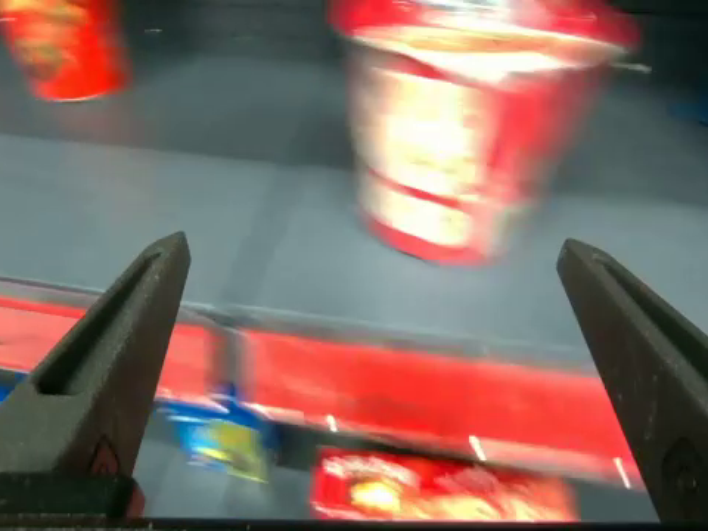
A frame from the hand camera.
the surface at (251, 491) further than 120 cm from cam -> no
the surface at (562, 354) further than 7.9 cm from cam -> yes
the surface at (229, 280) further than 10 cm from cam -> yes
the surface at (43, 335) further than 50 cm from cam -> no
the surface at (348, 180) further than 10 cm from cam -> yes
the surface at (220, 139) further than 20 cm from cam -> yes
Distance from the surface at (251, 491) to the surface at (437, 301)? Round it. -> approximately 38 cm
